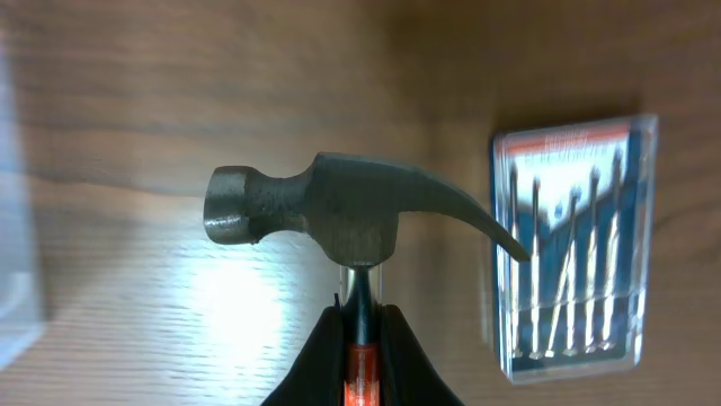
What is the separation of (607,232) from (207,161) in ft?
0.657

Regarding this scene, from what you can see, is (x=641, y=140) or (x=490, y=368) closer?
(x=641, y=140)

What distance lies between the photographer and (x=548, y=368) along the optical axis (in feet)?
0.651

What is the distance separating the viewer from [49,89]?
16.7cm

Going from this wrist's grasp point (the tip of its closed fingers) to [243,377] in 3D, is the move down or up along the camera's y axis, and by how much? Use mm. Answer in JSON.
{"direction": "down", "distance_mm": 66}

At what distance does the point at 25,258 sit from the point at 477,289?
0.780 ft

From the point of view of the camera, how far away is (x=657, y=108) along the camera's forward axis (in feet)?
0.567

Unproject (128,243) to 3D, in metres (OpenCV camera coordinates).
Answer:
(-0.118, 0.021, 0.187)

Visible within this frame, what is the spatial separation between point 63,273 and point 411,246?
184 millimetres

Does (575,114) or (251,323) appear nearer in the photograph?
(575,114)

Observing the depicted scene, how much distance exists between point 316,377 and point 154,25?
16.8 centimetres

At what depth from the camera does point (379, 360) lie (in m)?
0.067

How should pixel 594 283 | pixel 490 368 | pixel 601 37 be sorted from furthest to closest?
pixel 490 368
pixel 594 283
pixel 601 37

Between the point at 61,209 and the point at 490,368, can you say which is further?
the point at 490,368

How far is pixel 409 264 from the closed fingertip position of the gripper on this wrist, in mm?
101

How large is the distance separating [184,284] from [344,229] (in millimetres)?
152

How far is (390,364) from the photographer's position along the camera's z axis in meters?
0.065

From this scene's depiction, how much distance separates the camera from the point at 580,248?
18.2 cm

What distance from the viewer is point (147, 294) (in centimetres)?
19.5

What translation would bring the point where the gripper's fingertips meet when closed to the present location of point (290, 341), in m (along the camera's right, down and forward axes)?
(-0.037, 0.043, 0.108)

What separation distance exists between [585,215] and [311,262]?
139 millimetres

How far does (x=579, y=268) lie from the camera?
0.184 metres

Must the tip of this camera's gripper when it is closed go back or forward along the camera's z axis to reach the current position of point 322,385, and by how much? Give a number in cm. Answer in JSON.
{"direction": "back", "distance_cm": 3.5}

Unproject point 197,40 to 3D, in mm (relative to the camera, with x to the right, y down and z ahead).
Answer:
(-71, -72, 162)

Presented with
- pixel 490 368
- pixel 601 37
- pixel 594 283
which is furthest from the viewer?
pixel 490 368

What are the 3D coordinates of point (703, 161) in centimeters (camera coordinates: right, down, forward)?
(17.2, -2.0, 18.0)

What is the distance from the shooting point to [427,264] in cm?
19.2
